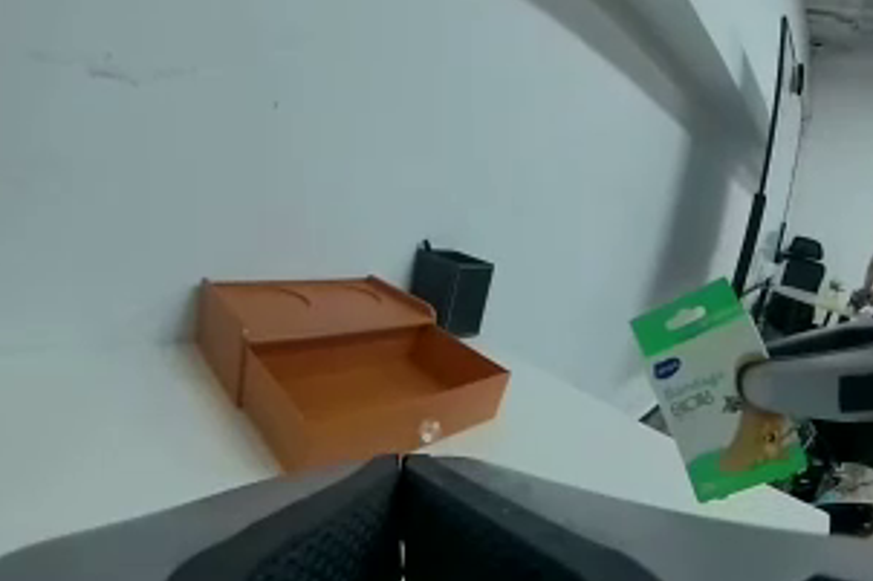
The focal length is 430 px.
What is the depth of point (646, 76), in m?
1.374
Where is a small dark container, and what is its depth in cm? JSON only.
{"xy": [449, 278], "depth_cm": 82.3}
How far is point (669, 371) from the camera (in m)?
0.243
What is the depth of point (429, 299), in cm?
85.5
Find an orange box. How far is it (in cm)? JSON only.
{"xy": [342, 371], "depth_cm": 61.9}
